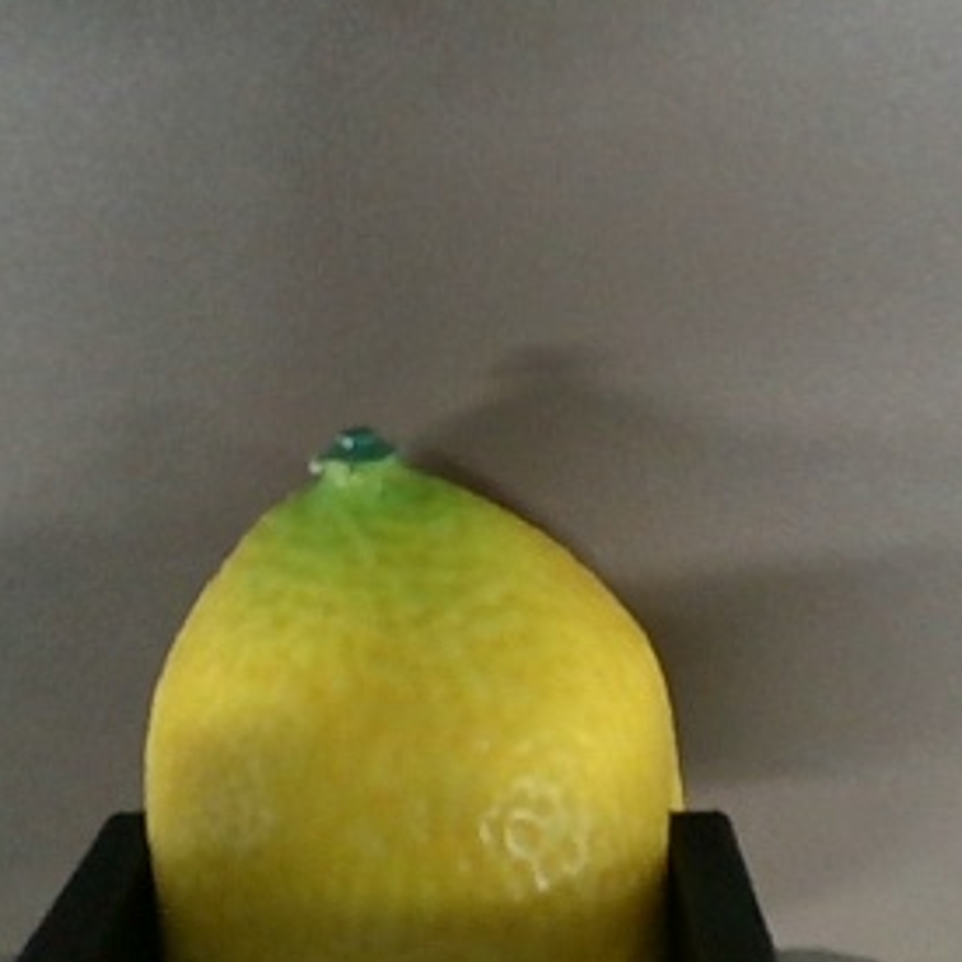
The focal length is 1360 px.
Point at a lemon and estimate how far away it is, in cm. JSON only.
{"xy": [411, 767], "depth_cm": 13.1}
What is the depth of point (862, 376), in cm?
16.1
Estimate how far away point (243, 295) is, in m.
0.16
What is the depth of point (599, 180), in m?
0.15
